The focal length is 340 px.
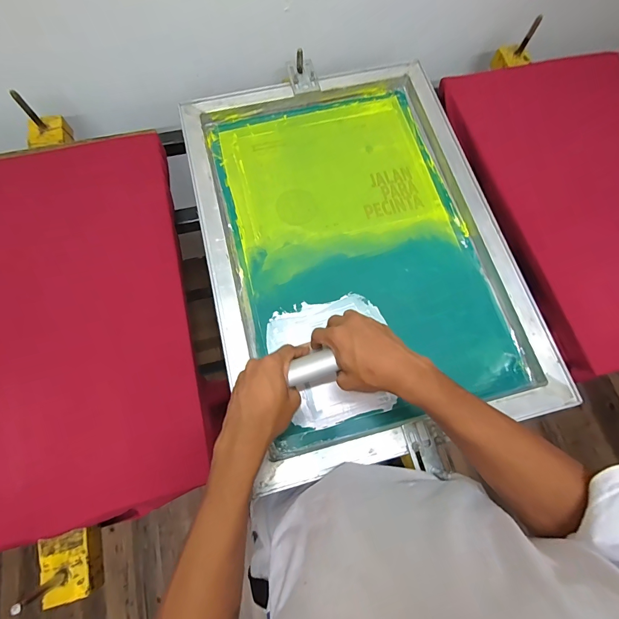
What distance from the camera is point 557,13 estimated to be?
1037 mm

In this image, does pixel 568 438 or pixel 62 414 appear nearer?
pixel 62 414

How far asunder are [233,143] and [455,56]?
2.161 feet

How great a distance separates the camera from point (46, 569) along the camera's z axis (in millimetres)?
432

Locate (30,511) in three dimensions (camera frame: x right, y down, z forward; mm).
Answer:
(-368, 267, 450)

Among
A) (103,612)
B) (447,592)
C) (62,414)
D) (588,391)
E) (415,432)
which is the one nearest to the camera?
(447,592)

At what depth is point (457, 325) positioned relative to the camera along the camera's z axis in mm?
535

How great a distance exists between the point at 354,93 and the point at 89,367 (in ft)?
2.215

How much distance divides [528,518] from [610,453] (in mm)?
1432

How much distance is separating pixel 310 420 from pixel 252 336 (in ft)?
0.490

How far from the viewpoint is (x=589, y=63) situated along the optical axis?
2.413 ft

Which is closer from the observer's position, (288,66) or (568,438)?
(288,66)

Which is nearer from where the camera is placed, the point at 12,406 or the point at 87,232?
the point at 12,406

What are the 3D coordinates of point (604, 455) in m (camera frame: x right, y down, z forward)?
(1.149, 0.570, 1.328)

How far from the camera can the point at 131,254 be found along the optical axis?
635mm

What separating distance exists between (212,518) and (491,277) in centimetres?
50.7

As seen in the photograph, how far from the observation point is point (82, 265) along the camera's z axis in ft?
1.976

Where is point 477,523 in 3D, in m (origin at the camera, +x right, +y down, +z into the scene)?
(0.142, 0.181, 0.288)

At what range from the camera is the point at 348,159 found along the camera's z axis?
2.026 ft

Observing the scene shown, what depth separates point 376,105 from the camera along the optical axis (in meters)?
0.660

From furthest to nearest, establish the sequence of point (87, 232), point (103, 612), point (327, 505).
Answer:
point (103, 612)
point (87, 232)
point (327, 505)

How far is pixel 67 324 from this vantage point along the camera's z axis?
56.7cm

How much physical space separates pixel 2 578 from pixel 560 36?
2.493 metres
